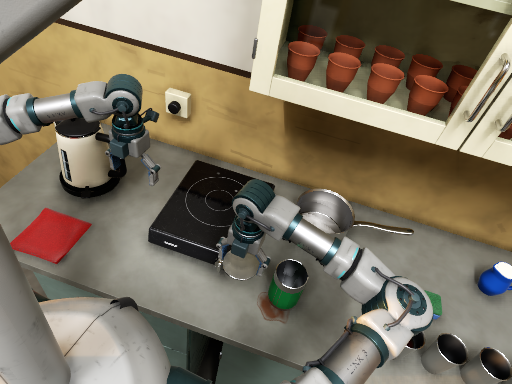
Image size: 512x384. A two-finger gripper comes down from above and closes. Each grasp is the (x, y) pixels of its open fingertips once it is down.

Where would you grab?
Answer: [[427, 339], [451, 375]]

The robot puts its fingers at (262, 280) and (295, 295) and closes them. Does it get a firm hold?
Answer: No

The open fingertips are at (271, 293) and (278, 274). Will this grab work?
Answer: Yes

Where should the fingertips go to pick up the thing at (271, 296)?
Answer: [[270, 280], [301, 297]]

